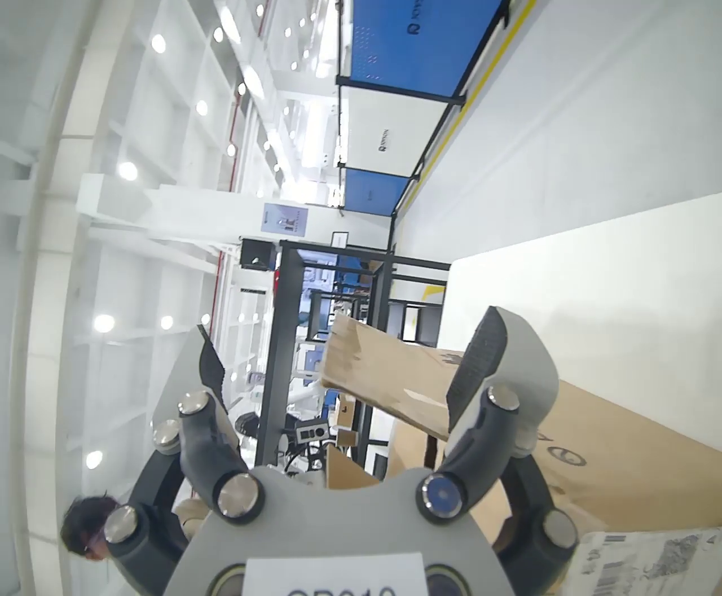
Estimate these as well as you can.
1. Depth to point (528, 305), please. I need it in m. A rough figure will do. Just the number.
0.4
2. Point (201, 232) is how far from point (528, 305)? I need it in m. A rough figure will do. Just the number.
4.0
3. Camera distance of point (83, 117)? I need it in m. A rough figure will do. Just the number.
2.7
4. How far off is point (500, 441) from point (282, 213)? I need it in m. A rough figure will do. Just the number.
3.6
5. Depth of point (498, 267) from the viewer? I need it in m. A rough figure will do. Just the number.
0.5
